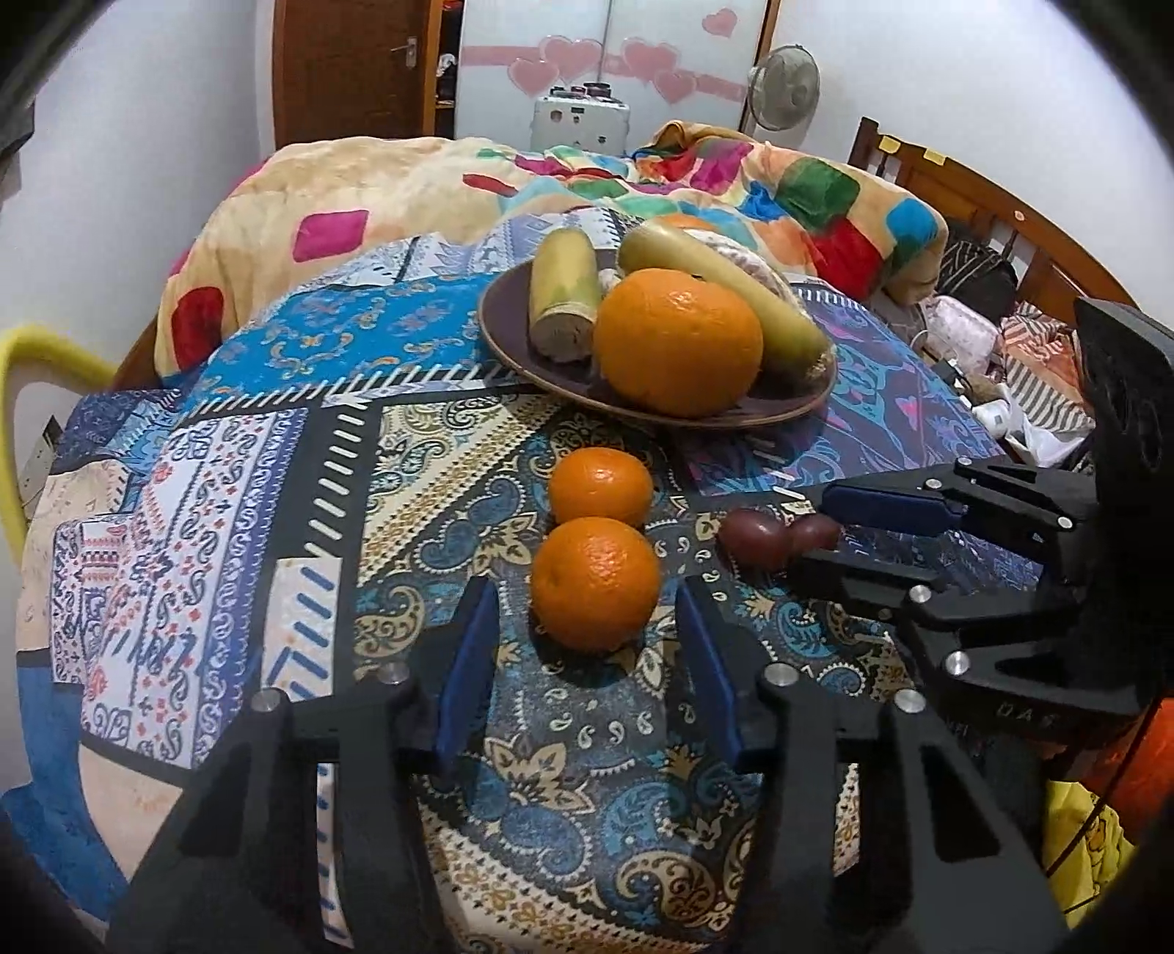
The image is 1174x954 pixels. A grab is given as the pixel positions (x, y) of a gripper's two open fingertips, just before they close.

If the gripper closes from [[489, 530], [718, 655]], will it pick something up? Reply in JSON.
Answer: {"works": true}

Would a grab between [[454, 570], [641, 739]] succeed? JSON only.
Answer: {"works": false, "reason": "slips"}

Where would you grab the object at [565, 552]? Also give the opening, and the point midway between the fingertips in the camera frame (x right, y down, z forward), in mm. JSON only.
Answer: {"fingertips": [[496, 583], [686, 623]], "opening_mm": 57, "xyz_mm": [1, 38, 126]}

